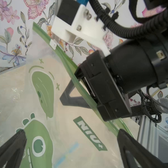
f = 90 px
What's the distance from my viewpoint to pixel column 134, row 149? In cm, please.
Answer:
About 7.8 cm.
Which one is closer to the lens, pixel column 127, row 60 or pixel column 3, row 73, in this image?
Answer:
Going with pixel column 127, row 60.
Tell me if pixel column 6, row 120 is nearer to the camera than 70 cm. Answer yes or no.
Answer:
Yes
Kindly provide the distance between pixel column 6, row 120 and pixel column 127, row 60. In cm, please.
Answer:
43.7 cm or so.
